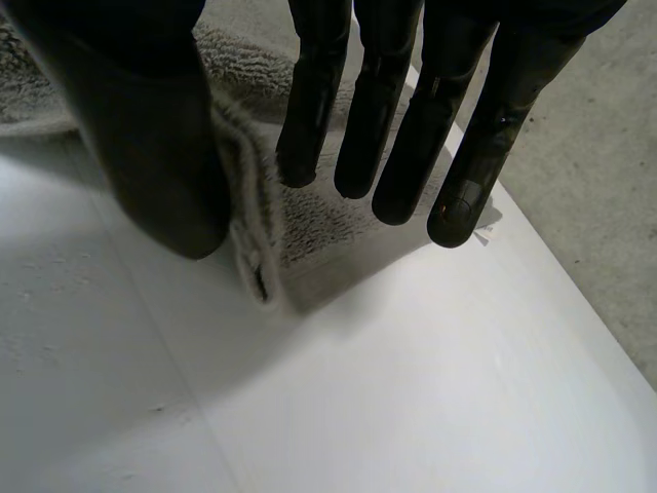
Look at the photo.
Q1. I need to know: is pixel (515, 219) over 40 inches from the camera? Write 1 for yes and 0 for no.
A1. 0

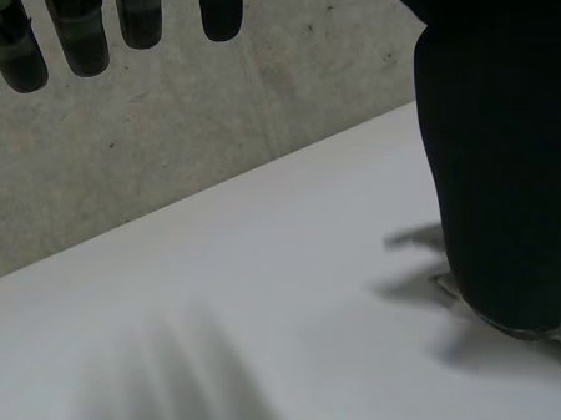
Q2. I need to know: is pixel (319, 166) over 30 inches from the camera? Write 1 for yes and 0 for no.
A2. 0

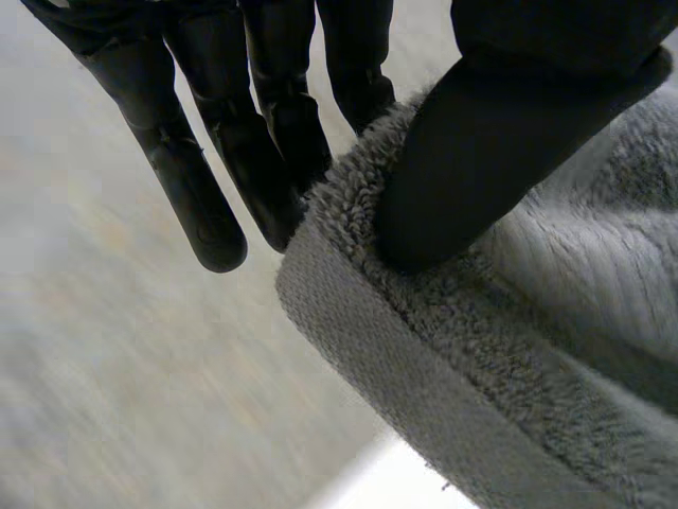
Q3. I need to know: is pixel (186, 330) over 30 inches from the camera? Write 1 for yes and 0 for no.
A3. 0

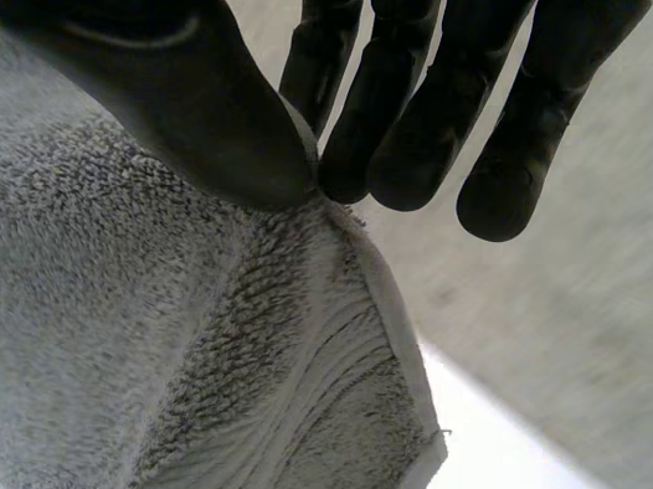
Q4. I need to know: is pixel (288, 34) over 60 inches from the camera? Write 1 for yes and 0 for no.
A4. 0

